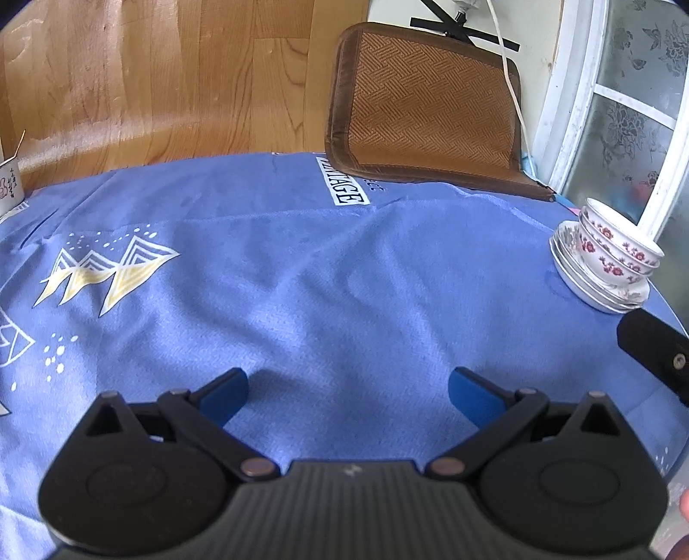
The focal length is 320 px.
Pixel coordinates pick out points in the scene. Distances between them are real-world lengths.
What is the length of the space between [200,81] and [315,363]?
1.661ft

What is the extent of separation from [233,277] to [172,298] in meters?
0.046

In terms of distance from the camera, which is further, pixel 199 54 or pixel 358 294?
pixel 199 54

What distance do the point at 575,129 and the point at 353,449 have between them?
0.741 m

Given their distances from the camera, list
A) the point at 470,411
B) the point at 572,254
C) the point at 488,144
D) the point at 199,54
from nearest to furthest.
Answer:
the point at 470,411 < the point at 572,254 < the point at 199,54 < the point at 488,144

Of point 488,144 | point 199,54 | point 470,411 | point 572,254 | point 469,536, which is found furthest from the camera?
point 488,144

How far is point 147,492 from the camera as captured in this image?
44mm

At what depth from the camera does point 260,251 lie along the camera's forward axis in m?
0.237

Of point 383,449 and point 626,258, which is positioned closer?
point 383,449

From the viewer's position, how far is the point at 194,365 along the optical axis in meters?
0.155

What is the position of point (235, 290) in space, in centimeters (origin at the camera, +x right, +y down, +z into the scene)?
(-7.7, -0.4, 20.2)

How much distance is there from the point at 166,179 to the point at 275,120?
0.734 ft

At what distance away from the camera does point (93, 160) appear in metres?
0.395

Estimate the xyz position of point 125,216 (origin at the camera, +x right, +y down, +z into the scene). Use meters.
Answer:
(-0.238, -0.083, 0.265)

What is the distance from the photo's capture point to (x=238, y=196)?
31.0 cm

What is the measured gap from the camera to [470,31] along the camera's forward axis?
0.409m

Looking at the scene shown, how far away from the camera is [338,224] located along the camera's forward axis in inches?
10.88

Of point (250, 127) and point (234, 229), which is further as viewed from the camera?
point (250, 127)

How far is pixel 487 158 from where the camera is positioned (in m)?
0.534

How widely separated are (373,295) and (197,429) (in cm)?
15.4

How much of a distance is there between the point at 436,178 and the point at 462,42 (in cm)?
31.2

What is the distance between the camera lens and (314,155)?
44.1 cm

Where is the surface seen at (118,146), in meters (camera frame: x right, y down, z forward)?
(-0.416, -0.265, 0.410)
